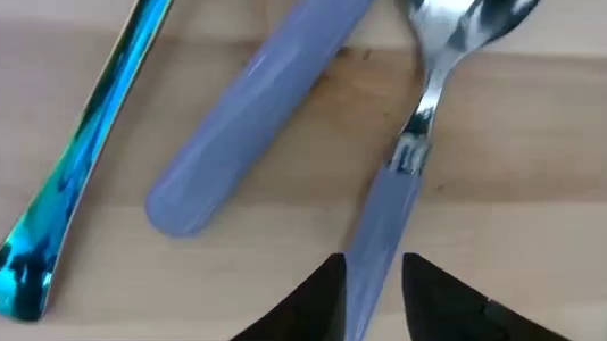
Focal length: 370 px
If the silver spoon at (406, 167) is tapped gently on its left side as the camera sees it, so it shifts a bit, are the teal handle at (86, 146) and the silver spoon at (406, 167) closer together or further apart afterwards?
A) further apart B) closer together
A
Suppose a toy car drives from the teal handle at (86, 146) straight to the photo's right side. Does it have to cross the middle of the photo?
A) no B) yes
B
